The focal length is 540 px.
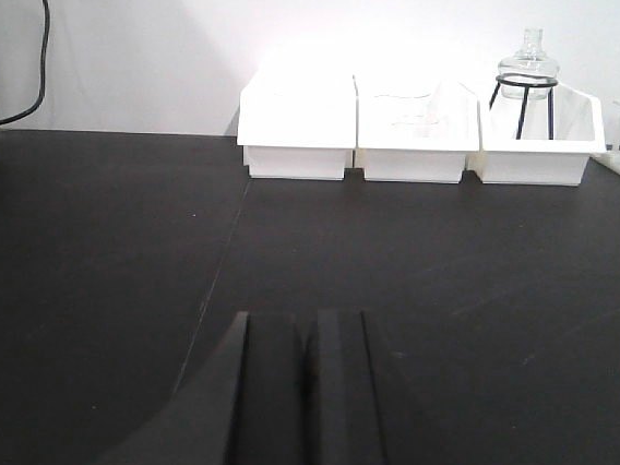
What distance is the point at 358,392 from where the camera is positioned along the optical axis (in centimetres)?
8.7

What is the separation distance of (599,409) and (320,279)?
0.234 m

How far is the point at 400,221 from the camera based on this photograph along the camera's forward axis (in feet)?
2.000

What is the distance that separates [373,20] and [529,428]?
25.96 inches

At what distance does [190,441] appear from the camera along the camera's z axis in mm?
74

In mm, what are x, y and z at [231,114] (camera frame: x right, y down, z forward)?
(-130, -197, 892)

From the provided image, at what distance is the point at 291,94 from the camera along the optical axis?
704mm

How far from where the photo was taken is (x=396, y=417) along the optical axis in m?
0.082

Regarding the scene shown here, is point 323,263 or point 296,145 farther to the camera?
point 296,145

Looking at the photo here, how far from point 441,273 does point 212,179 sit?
0.346m

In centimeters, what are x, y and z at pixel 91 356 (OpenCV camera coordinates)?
(-15.6, 8.8, 38.8)

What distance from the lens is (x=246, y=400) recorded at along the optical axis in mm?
88

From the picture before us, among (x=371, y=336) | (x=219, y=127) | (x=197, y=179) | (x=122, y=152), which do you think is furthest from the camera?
(x=219, y=127)

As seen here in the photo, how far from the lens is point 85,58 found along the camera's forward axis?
2.794ft

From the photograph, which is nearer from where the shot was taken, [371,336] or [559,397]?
[371,336]

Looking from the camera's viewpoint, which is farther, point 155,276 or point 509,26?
point 509,26

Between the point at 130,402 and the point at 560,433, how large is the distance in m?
0.266

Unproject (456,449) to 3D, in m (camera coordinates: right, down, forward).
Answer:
(0.086, 0.127, 0.323)

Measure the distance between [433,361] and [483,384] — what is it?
36 millimetres

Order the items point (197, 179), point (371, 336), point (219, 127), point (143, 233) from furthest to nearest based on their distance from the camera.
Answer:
point (219, 127), point (197, 179), point (143, 233), point (371, 336)

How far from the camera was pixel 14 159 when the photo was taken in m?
0.762

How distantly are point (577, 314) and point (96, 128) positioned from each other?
0.773 m

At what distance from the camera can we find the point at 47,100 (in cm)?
88.2
